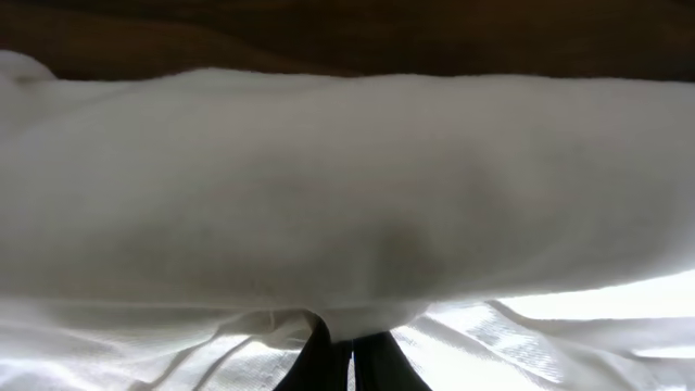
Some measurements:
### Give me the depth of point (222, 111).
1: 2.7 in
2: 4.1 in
1

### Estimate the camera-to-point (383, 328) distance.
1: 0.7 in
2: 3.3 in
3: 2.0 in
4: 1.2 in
2

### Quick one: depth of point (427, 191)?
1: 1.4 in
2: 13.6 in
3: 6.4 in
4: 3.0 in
4

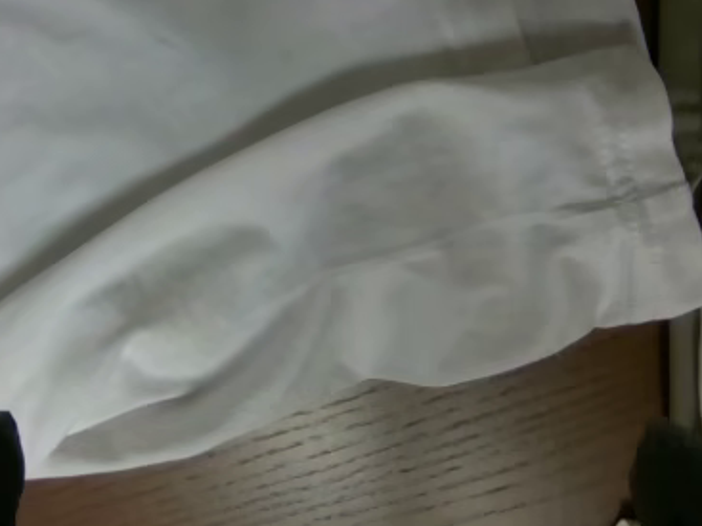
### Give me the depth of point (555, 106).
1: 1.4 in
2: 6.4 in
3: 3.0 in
2

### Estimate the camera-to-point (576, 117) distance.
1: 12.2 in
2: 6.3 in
2

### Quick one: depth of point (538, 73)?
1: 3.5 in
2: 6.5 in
2

